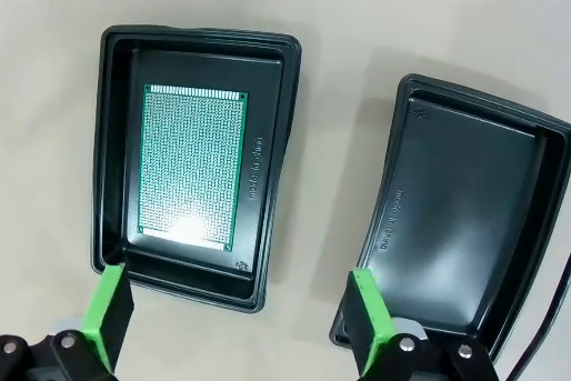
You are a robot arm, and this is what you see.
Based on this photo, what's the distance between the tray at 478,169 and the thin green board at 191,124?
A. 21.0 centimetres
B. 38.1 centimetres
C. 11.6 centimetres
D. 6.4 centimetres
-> A.
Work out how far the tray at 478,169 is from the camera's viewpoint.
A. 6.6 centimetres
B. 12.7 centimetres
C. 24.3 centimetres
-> C.
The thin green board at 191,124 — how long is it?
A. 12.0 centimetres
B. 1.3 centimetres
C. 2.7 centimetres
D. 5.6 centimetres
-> A.
